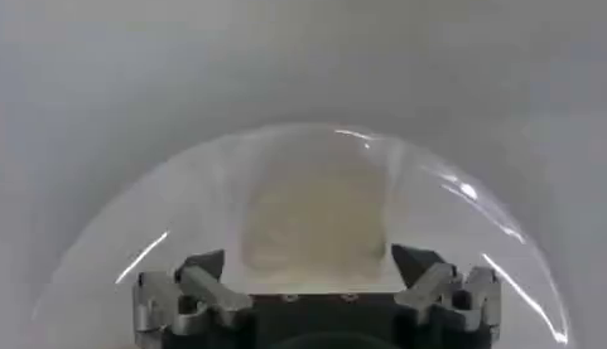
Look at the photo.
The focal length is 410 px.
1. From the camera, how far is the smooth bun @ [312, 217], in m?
0.237 meters.
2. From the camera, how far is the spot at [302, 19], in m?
0.241 meters.
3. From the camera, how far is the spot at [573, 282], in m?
0.264 meters.
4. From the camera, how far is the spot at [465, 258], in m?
0.245 meters.
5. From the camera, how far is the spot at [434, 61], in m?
0.249 meters.
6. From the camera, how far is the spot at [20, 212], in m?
0.233 meters.
